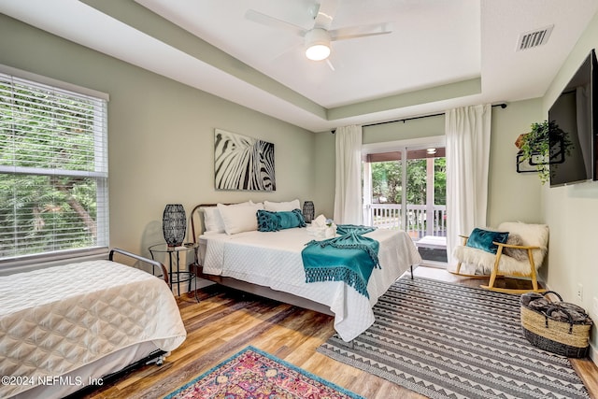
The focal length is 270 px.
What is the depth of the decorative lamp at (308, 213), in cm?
460.2
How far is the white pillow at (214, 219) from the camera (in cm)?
347.3
